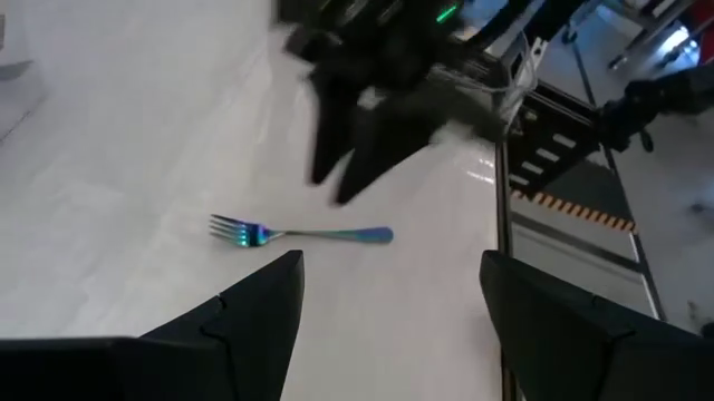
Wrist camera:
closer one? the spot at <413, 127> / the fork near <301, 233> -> The spot at <413, 127>
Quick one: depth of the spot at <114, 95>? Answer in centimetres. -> 37.8 cm
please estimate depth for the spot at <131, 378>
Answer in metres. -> 0.038 m
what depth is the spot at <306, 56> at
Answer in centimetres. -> 20.1 cm
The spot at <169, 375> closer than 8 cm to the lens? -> Yep
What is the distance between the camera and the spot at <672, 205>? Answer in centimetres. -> 232.7 cm
